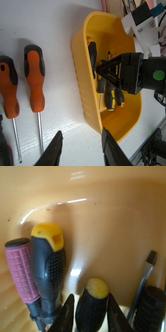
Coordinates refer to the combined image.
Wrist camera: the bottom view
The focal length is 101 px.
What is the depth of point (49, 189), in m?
0.075
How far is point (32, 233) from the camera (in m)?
0.070
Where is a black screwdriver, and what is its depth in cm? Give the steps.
Location: (96, 287)
Edge pixels: (77, 303), (106, 308)
Size in the image = sqrt((106 - 77)^2 + (308 - 303)^2) = 29 px
Real size: about 2.4 cm
Depth = focal length * real size / size in the image = 101 * 2.4 / 29 = 8.4 cm
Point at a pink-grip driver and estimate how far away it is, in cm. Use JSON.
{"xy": [21, 271], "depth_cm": 8.0}
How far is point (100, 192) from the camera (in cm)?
7.3
